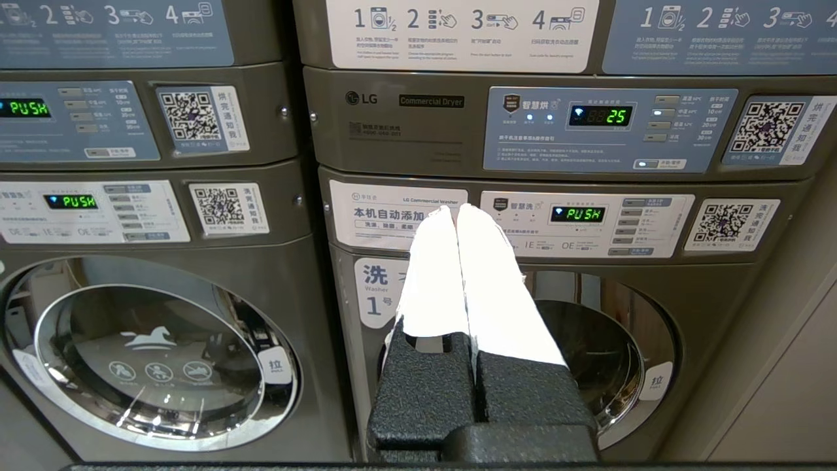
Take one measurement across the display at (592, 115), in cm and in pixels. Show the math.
True span ≈ 7.0 cm
Opposite edges: (570, 115), (630, 116)
Apparent span = √((630 - 570)² + (116 - 115)²) = 60 px
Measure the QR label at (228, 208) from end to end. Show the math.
True span ≈ 9.7 cm
Opposite edges: (197, 209), (263, 207)
Apparent span = √((263 - 197)² + (209 - 207)²) = 66 px
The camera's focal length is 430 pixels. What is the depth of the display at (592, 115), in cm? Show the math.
Distance from the camera = focal length × true span / apparent span = 430 × 7.0 / 60 = 50.2 cm
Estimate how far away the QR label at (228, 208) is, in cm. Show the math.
Distance from the camera = focal length × true span / apparent span = 430 × 9.7 / 66 = 63.2 cm
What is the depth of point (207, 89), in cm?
52.9
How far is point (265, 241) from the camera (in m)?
0.665
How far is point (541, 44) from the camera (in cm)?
46.1
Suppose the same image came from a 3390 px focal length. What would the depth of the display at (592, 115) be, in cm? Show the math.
Distance from the camera = focal length × true span / apparent span = 3390 × 7.0 / 60 = 395.5 cm
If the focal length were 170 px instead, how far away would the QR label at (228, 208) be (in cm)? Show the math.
Distance from the camera = focal length × true span / apparent span = 170 × 9.7 / 66 = 25.0 cm
